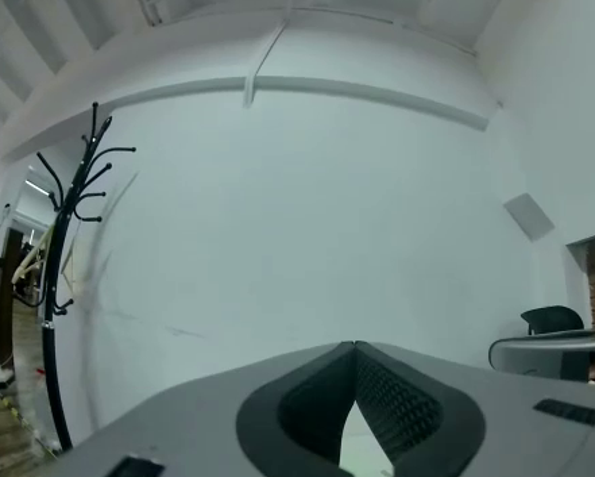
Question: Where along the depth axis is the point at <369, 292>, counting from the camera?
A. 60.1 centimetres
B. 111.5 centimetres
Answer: A. 60.1 centimetres

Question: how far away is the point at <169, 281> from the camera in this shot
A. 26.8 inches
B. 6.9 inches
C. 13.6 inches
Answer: A. 26.8 inches

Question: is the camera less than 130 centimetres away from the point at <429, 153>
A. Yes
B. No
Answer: A. Yes

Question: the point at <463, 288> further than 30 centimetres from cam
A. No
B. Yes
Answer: B. Yes

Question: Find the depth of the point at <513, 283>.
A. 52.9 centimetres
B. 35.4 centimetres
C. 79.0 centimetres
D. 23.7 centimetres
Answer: A. 52.9 centimetres

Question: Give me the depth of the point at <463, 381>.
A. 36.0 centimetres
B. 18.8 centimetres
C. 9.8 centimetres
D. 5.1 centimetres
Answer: D. 5.1 centimetres

